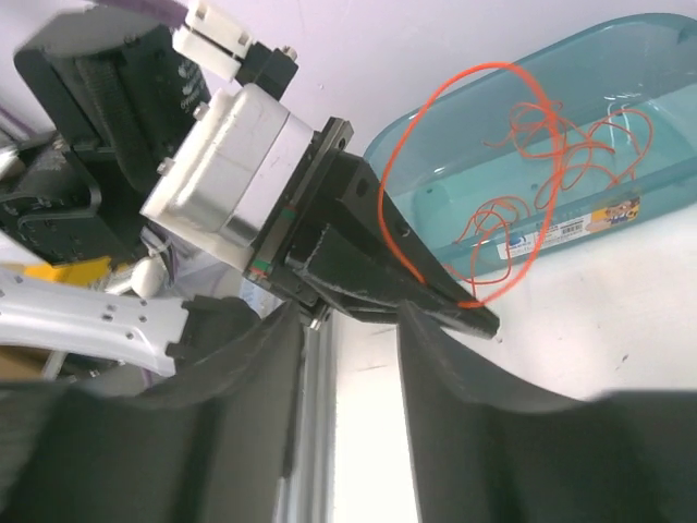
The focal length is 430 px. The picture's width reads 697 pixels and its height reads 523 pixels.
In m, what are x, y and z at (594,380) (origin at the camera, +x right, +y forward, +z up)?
(0.201, 0.346, -0.093)

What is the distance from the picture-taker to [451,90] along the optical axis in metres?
0.530

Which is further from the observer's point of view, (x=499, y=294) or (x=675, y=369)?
(x=499, y=294)

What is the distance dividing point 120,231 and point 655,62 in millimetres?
549

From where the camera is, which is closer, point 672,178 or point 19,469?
point 19,469

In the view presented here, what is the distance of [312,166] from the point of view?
174 mm

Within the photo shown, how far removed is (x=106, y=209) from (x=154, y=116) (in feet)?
0.224

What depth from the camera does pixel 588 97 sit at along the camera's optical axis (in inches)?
19.70

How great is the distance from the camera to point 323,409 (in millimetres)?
453

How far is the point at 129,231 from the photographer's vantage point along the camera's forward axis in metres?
0.237

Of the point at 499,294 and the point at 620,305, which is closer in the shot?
the point at 620,305

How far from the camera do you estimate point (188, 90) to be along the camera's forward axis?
18.3cm

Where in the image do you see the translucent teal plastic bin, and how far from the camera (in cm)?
(653, 65), 46.0 cm

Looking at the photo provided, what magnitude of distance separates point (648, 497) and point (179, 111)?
200mm

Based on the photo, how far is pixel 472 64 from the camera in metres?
0.515

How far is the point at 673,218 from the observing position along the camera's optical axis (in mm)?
393

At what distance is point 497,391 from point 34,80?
21.5 cm

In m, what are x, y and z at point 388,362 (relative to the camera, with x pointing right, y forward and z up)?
(0.040, 0.448, -0.100)

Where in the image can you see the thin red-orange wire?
[381, 207]
